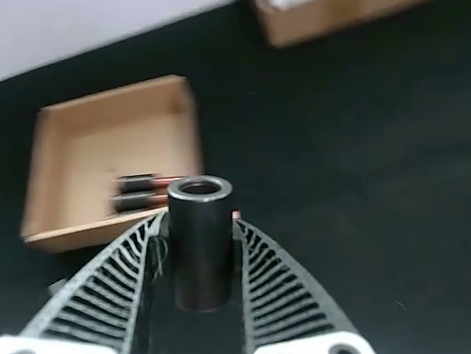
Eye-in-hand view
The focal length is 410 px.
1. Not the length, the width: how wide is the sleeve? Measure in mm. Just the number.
20
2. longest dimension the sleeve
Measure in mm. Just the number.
42
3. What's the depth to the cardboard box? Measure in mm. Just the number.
466
